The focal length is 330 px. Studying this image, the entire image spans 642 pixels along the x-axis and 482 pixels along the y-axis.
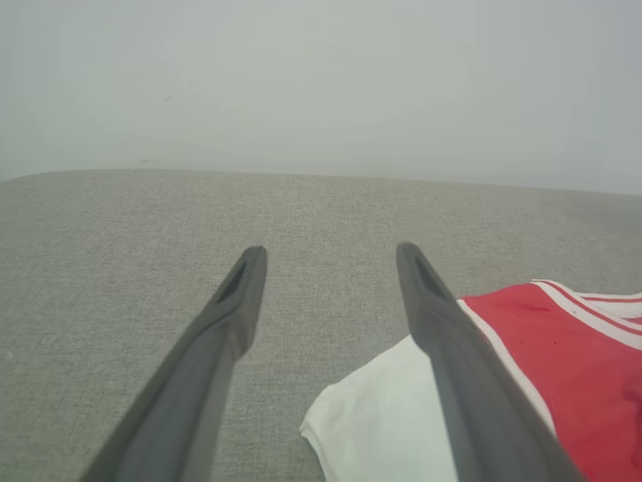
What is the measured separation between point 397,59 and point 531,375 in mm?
453

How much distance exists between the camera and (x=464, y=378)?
0.062 metres

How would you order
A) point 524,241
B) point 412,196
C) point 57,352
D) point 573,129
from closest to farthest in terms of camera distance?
1. point 57,352
2. point 524,241
3. point 412,196
4. point 573,129

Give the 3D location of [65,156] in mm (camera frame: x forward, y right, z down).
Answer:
(563, -422, -140)

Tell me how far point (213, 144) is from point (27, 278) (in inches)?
14.02

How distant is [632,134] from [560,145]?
146 mm

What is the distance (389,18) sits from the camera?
17.39 inches

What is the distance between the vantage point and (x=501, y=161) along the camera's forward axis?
1.880 feet

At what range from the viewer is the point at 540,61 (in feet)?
1.547

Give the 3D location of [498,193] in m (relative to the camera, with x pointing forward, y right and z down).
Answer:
(0.401, 0.226, -0.060)

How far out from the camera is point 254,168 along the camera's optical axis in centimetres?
57.5

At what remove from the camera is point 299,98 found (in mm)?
507

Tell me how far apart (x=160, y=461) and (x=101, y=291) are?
22.2 cm

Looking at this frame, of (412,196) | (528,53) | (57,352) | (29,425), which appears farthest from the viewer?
(528,53)

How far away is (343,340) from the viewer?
212 mm

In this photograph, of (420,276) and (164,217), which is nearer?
(420,276)

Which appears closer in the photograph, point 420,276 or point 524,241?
point 420,276

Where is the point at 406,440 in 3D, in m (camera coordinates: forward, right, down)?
(0.169, 0.044, 0.103)

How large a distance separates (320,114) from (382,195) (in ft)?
0.715

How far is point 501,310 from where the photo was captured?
0.739ft

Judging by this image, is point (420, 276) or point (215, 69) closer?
point (420, 276)

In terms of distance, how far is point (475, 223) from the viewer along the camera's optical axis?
0.326 m

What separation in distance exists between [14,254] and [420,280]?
32.5 centimetres
